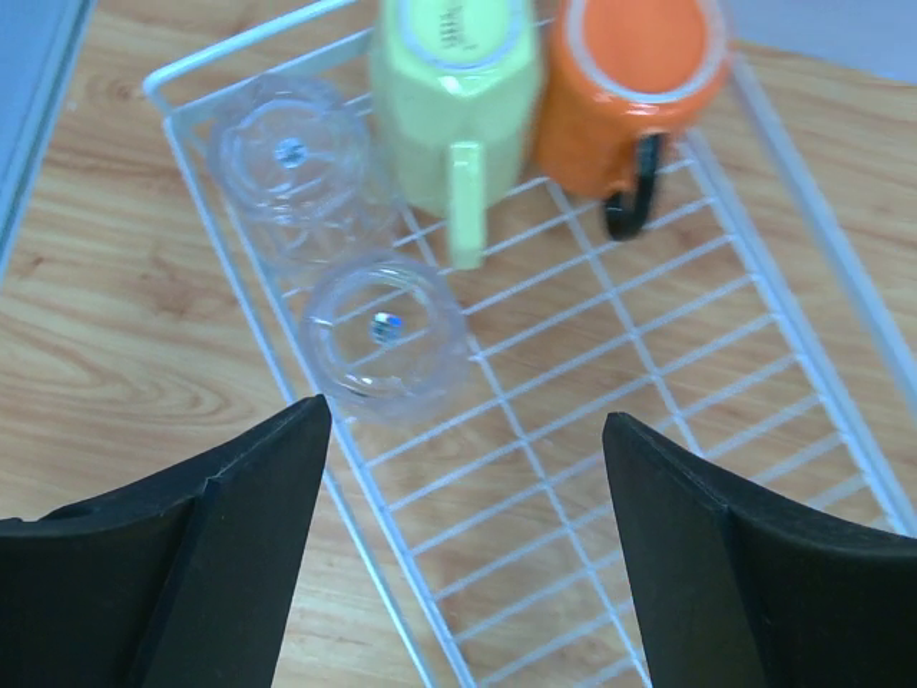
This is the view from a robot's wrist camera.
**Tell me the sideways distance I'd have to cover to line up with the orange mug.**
Roughly 7.1 cm to the right.

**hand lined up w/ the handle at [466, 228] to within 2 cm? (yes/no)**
No.

